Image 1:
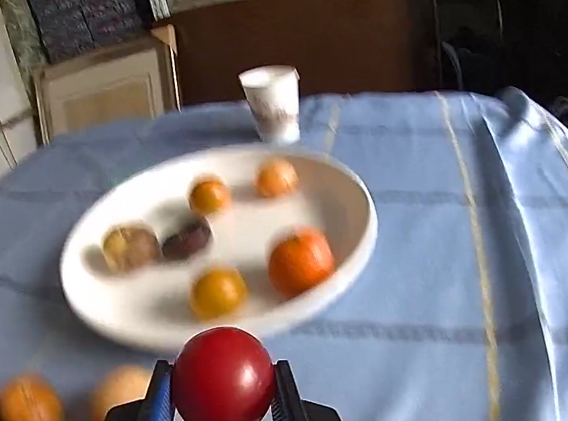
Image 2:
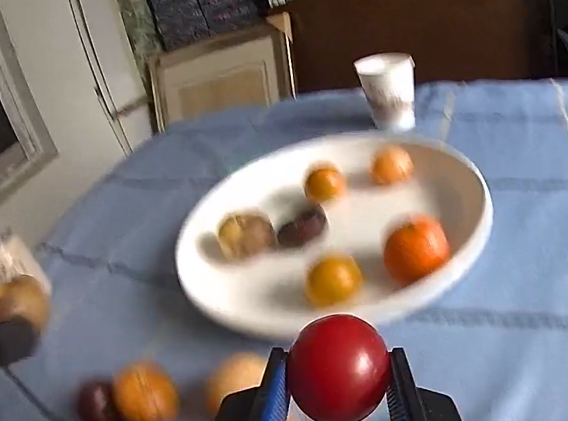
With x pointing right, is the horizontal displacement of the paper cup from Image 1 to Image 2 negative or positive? positive
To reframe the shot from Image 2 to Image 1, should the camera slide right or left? right
